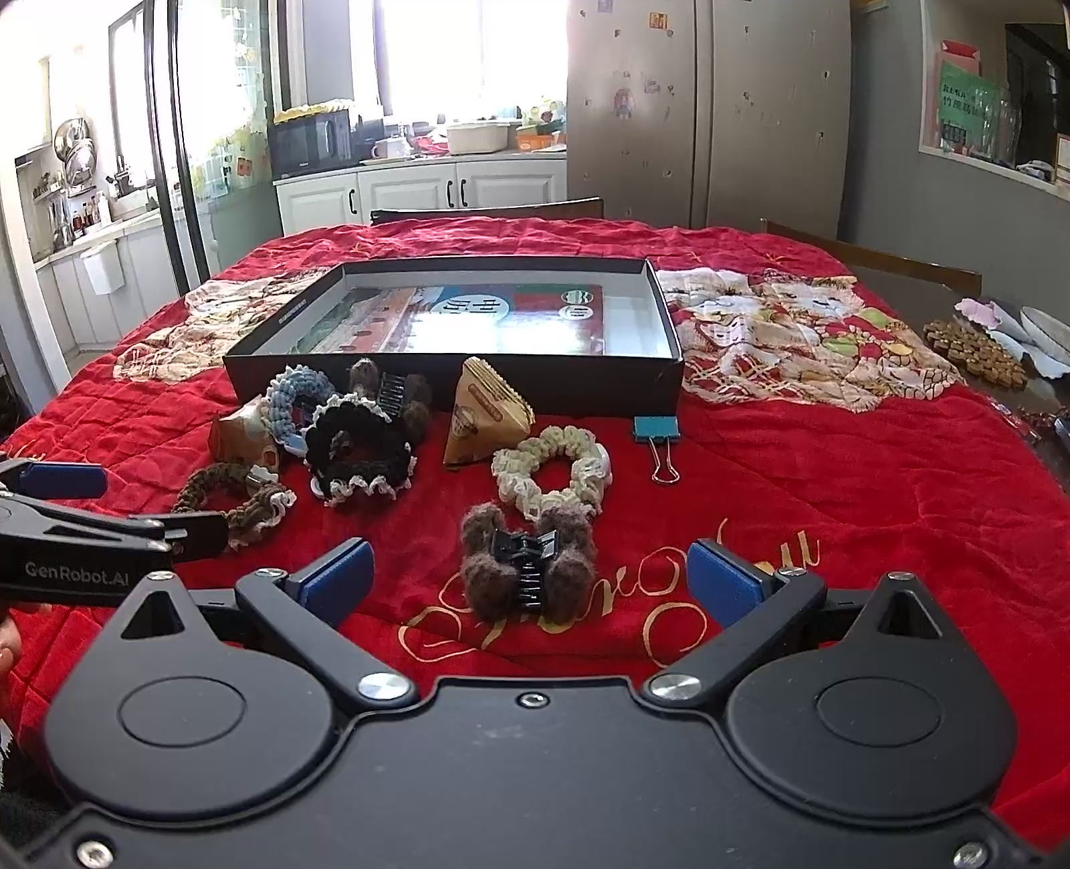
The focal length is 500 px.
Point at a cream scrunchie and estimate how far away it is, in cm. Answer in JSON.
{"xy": [510, 466], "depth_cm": 24.6}
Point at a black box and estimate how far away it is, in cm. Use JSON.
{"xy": [636, 382], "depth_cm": 29.3}
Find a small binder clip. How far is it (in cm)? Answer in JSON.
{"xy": [652, 430], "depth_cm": 28.5}
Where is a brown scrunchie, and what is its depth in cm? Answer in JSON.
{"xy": [225, 474], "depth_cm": 24.7}
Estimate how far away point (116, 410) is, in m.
0.34
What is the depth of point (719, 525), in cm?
23.0
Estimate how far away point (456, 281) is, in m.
0.49
